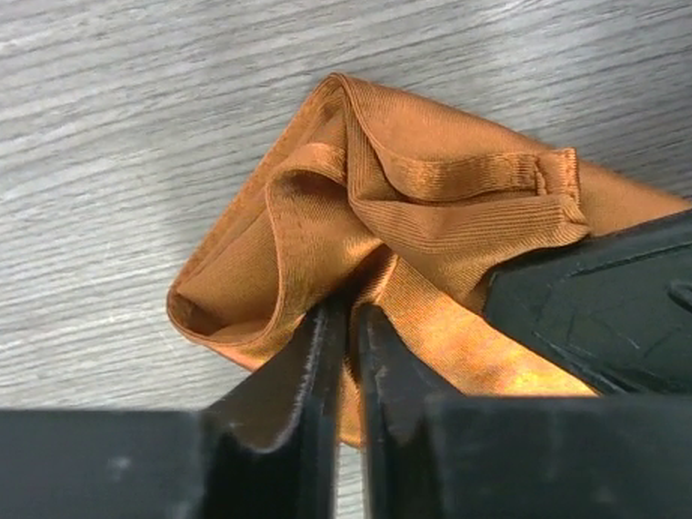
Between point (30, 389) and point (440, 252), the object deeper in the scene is point (30, 389).
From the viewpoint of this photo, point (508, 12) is 139 mm away.
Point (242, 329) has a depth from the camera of 147 mm.
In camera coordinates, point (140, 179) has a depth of 153 mm.
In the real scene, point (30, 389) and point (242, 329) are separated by 70 mm, point to point.
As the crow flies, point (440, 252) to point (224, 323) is 61 mm.
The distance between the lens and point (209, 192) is 153 mm.
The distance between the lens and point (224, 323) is 148 mm.
